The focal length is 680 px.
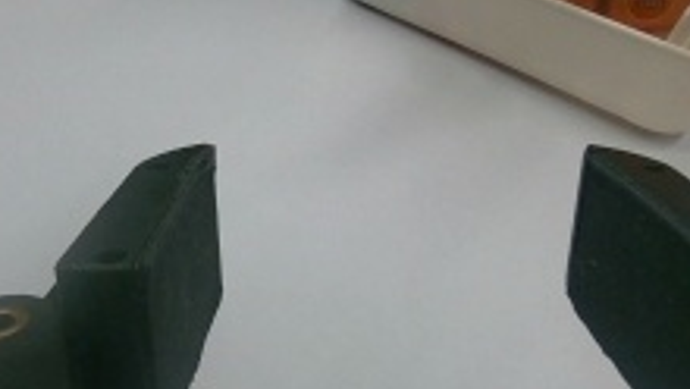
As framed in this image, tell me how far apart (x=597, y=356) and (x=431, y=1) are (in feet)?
0.68

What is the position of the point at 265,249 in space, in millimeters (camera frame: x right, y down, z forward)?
(-31, 22, 265)

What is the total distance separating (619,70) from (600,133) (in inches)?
1.29

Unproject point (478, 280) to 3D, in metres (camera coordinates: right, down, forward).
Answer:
(0.052, 0.034, 0.264)

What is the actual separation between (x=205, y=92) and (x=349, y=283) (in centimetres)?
13.2

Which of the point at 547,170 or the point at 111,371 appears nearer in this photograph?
the point at 111,371

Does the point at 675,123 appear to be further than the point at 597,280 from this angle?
Yes

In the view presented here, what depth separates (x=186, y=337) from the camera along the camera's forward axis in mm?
87

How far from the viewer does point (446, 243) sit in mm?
276

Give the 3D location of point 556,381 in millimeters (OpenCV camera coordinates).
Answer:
(74, 65, 234)

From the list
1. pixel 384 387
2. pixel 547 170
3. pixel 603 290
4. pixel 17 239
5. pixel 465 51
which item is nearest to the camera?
pixel 603 290

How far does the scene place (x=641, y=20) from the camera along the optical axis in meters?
0.37

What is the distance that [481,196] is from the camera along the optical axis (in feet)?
0.98

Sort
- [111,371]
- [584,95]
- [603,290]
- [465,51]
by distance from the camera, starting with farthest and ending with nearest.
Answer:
1. [465,51]
2. [584,95]
3. [603,290]
4. [111,371]

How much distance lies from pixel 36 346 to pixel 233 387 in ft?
0.52

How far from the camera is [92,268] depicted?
0.240 feet

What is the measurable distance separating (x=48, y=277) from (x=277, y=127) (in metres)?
0.12

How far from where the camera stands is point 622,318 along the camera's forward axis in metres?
0.09

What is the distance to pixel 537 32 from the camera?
1.108 feet

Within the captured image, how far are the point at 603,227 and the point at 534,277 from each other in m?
0.18

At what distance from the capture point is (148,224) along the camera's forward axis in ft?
0.27

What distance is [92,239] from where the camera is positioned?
7.9 cm

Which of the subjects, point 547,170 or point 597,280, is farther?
point 547,170
